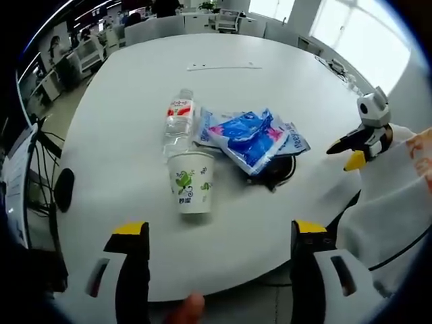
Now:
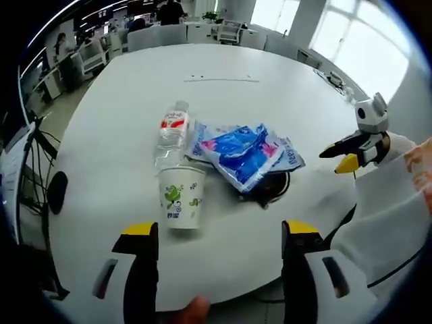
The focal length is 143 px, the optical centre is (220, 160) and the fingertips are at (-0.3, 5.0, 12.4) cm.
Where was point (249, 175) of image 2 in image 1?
[257, 158]
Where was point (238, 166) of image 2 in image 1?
[246, 150]
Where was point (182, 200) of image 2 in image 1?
[193, 185]
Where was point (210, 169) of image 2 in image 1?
[218, 154]
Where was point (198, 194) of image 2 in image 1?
[208, 178]
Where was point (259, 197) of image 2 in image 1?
[267, 180]
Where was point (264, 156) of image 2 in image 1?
[270, 141]
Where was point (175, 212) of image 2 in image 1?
[187, 197]
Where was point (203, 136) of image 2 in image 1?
[209, 122]
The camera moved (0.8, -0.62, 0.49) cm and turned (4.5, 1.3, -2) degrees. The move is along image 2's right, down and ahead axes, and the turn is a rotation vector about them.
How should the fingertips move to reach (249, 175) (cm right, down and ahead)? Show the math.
In image 1: (257, 158)
Lens distortion: small
Without the rotation = (257, 158) rotated by (-4.5, -1.3, 2) degrees = (253, 170)
Shift in y = 170 − 175 = -5 px, too small to triangulate
Estimated depth ≈ 20.8 cm
Right of the camera = (x − centre x) × depth / focal length = (249 − 220) × 20.8 / 143 = 4.2 cm
Down from the camera = (y − centre y) × depth / focal length = (175 − 160) × 20.8 / 143 = 2.2 cm
Offset = (right, down, depth) − fingertips = (4.2, 2.2, 20.8) − (-0.3, 5.0, 12.4) = (4.5, -2.8, 8.4) cm
Between the fingers? no
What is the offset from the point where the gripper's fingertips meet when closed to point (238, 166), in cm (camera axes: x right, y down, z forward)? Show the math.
In image 1: (246, 150)
Lens distortion: small
Without the rotation = (246, 150) rotated by (-4.5, -1.3, 2) degrees = (243, 162)
Shift in x = 243 − 238 = 5 px, too small to triangulate
Estimated depth ≈ 21.1 cm
Right of the camera = (x − centre x) × depth / focal length = (238 − 220) × 21.1 / 143 = 2.7 cm
Down from the camera = (y − centre y) × depth / focal length = (166 − 160) × 21.1 / 143 = 0.9 cm
Offset = (right, down, depth) − fingertips = (2.7, 0.9, 21.1) − (-0.3, 5.0, 12.4) = (3.0, -4.1, 8.7) cm
Between the fingers? no
